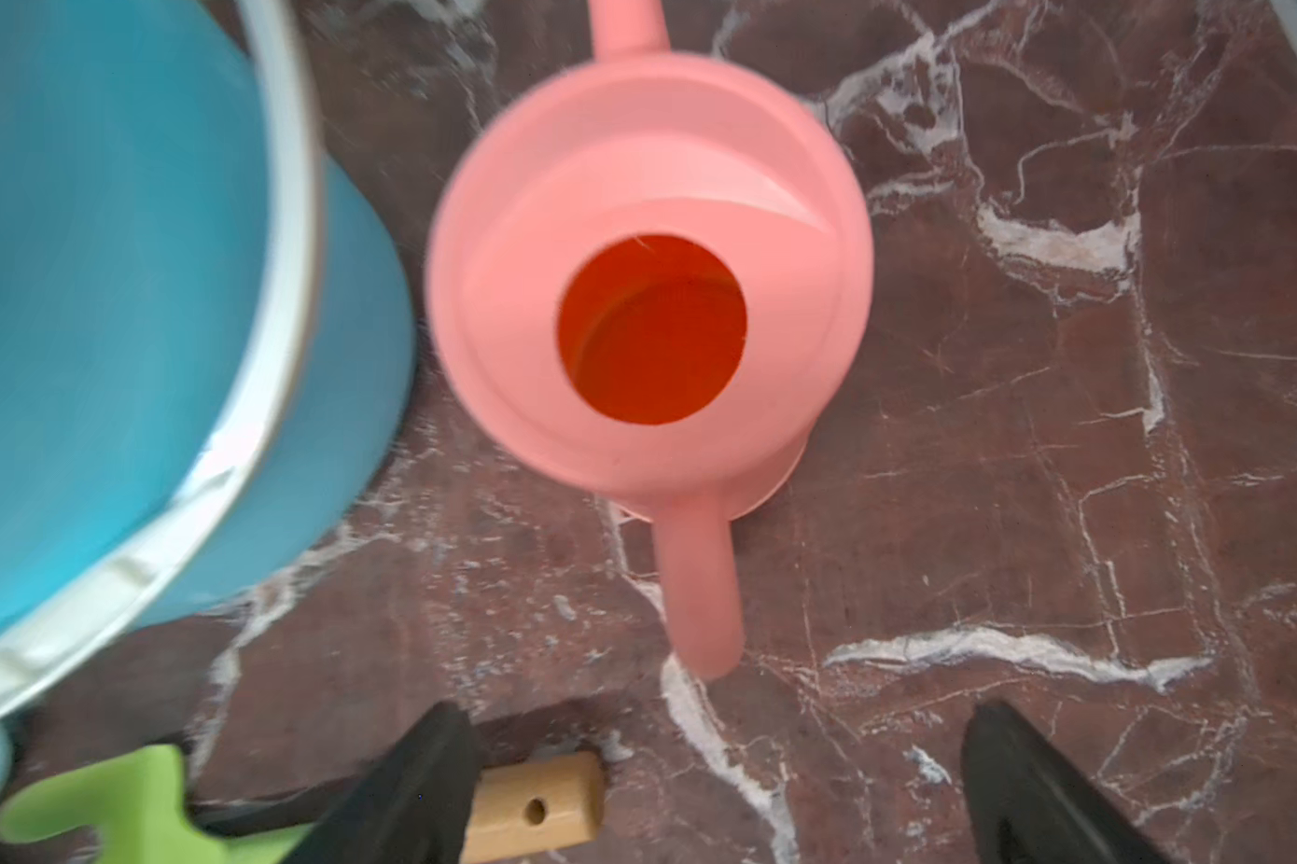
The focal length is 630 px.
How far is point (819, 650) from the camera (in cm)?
22.2
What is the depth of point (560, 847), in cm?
19.3
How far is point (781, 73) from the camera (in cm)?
28.6
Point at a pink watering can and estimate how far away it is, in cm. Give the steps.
Position in the image: (653, 257)
Endpoints: (445, 193), (871, 294)
Size in pixels = √((871 - 445)² + (294 - 193)²) = 438 px
True size ≈ 9.5 cm
Distance = focal length · true size / size in pixels = 630 · 9.5 / 438 = 13.7 cm
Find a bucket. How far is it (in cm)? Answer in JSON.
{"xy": [81, 287], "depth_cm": 11.3}
